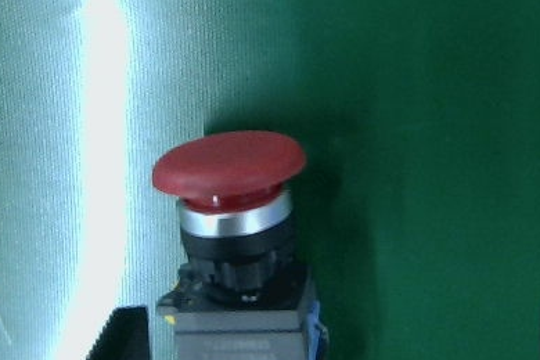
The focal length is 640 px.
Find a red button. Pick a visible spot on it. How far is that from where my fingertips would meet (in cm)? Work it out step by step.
Where the fingertips would meet: at (340, 317), depth ~ 16.0 cm
Red button: at (227, 172), depth ~ 15.3 cm
Forward = object depth - fingertip depth = 15.3 - 16.0 = -0.7 cm
Right of the fingertips ~ -2.7 cm
Down from the fingertips ~ -3.7 cm
Distance = sqrt(forward**2 + right**2 + down**2) = sqrt((-0.7)**2 + (-2.7)**2 + (-3.7)**2) = 4.6 cm
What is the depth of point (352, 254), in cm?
18.1
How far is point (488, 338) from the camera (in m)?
0.179
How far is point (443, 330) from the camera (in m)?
0.180
